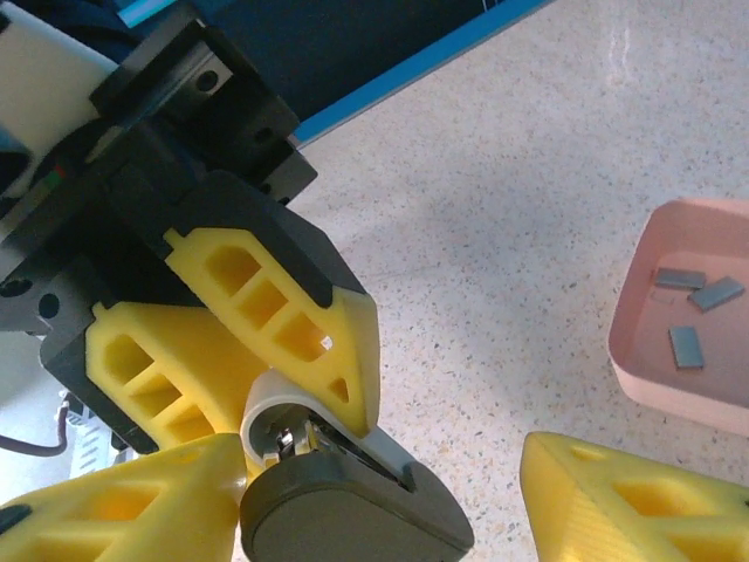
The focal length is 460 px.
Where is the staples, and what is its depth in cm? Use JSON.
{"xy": [685, 345], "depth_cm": 26.2}
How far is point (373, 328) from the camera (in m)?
0.117
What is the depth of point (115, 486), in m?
0.070
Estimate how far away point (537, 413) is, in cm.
27.7
